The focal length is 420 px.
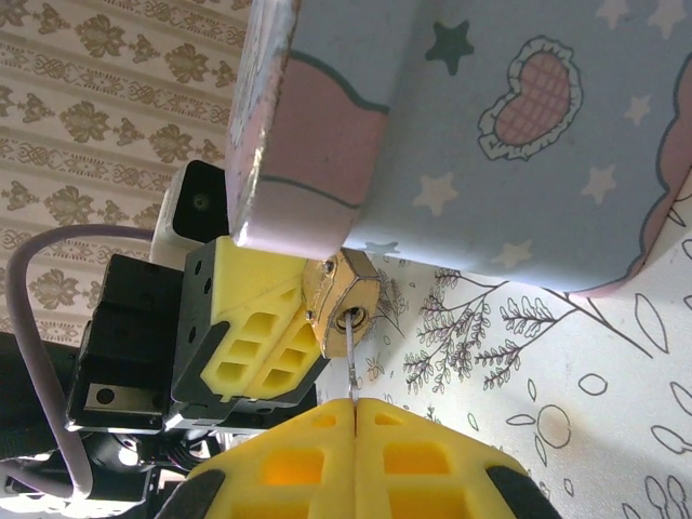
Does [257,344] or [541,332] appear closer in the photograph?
[541,332]

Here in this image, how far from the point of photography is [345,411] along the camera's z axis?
82 mm

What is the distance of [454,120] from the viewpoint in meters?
0.063

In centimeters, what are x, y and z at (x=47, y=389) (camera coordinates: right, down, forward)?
(-12.5, 5.4, 17.3)

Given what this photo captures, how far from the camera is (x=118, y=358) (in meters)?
0.161

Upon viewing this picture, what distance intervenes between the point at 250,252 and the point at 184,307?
0.040 metres

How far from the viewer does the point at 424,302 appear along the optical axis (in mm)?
152

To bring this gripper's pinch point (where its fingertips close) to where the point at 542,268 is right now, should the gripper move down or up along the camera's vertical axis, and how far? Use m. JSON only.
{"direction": "up", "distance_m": 0.034}

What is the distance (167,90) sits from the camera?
2.375ft

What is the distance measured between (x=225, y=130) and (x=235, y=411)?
0.686 metres

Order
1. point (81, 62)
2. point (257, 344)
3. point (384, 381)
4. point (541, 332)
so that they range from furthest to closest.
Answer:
point (81, 62) → point (384, 381) → point (257, 344) → point (541, 332)

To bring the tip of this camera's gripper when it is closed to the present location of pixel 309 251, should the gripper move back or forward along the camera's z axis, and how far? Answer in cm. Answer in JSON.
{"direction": "back", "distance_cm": 2.5}

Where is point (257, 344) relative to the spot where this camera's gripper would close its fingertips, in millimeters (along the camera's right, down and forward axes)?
(-32, -7, 51)

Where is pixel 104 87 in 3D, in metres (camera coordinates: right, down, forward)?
(-0.406, -0.286, 0.693)

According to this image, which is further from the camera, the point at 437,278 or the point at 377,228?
the point at 437,278

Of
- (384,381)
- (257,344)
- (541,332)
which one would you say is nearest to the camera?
(541,332)

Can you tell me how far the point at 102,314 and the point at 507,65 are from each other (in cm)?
16.6

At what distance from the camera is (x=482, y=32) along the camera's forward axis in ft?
0.197

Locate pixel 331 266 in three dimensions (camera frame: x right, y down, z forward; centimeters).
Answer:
(-0.5, 0.2, 11.8)

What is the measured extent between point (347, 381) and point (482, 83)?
0.169 metres

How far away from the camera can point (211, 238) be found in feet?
0.693

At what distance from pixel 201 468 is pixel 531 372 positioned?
0.075m

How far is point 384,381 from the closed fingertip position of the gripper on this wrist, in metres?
0.079

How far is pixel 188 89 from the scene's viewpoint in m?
0.735

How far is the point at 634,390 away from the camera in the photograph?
0.077 meters

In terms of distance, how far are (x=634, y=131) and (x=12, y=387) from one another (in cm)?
24.4
